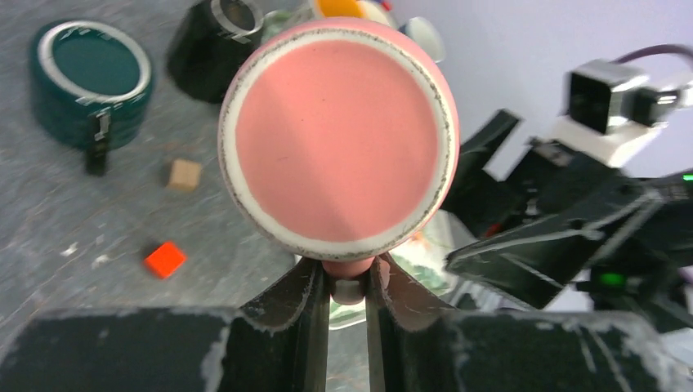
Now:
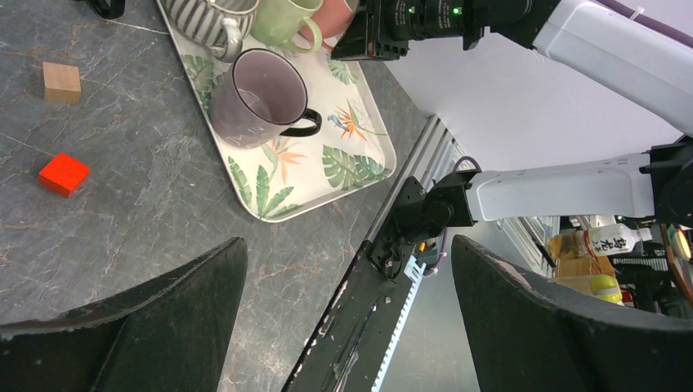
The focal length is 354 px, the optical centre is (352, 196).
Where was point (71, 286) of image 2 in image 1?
hidden
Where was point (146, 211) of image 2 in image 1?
[220, 301]
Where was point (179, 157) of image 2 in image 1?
[258, 251]
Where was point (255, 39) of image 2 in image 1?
hidden
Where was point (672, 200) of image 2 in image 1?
moved
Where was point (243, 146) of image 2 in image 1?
hidden
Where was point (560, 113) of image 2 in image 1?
hidden
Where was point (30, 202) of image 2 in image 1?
[131, 280]
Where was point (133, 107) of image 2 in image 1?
[232, 199]
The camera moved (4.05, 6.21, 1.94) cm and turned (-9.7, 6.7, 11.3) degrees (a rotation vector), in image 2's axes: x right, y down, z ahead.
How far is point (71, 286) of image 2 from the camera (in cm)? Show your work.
Same point in image 1: hidden, so can't triangulate
Depth ≈ 29.5 cm
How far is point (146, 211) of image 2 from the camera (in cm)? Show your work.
Same point in image 1: (220, 301)
Lens distortion: small
With the camera's turn undone = (220, 301) rotated by (9.7, -6.7, -11.3) degrees = (195, 270)
Parallax in y = 270 − 211 = 59 px
Pixels from centre = 270 − 196 = 74 px
Depth = (focal length × move down − pixels from centre × move ahead) / parallax = (354 × 6.21 − 74 × 1.94) / 59 = (2198.34 − 143.56) / 59 = 2054.78 / 59 = 34.8 cm
